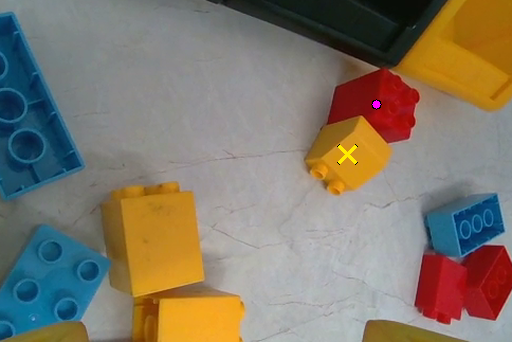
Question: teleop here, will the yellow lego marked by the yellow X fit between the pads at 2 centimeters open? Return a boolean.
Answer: false

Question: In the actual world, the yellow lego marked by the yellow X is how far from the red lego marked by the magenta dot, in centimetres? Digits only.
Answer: 3.2

